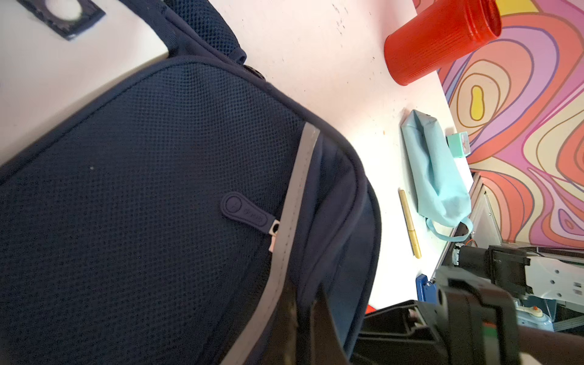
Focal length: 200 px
Q: Camera distance of the spot at pixel (57, 298)?
A: about 8.2 centimetres
Q: what is the distance from camera to the spot at pixel (461, 156) minus the distance to the spot at pixel (160, 244)
A: about 43.2 centimetres
Q: how far away is the spot at pixel (499, 175) from the camera in this shot
A: about 62.5 centimetres
Q: How far off is the spot at pixel (522, 26) from whoever took this picture?
A: about 45.3 centimetres
Q: closer to camera: the spot at pixel (329, 95) or the spot at pixel (262, 322)?
A: the spot at pixel (262, 322)
Q: I'd like to know the distance between the spot at pixel (262, 322) and the spot at pixel (499, 175).
A: about 84.3 centimetres
Q: Estimate, in the real 3D scene, the distance from the spot at pixel (522, 26) to the spot at pixel (461, 156).
A: about 28.4 centimetres
